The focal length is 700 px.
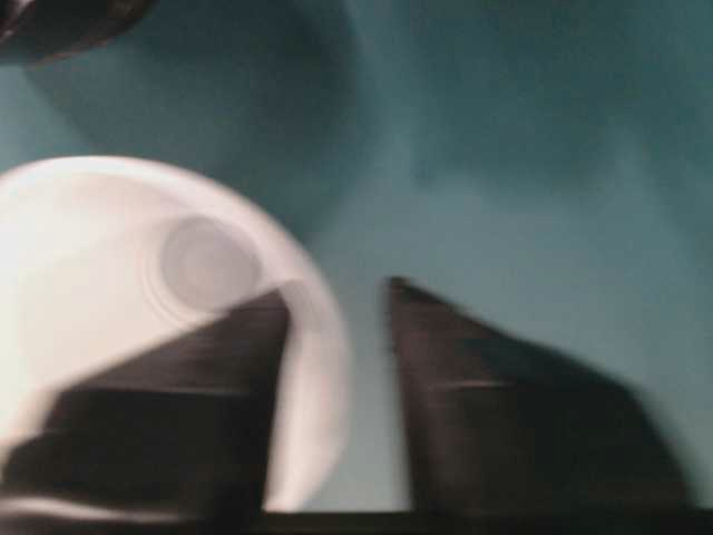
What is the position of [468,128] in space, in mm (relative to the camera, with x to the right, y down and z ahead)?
(26, -46, 187)

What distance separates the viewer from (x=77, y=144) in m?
0.193

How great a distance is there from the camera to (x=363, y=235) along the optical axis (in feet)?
0.647

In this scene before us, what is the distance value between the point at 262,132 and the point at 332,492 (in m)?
0.115

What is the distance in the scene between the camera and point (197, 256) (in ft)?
0.600

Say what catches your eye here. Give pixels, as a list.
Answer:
- cup (134,290)

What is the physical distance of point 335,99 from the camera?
186 millimetres

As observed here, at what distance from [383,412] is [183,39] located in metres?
0.121

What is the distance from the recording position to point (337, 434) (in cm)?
21.8

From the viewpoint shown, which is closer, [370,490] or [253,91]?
[253,91]

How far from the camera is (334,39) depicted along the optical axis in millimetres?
181

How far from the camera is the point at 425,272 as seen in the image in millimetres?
200

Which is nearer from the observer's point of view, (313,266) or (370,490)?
(313,266)

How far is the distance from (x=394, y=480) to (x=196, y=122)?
4.89 inches

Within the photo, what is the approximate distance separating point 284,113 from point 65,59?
0.061 meters

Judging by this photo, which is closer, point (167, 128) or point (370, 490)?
point (167, 128)

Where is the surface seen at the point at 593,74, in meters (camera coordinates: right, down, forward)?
(0.058, -0.059, 0.181)

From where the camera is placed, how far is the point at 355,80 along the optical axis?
184mm
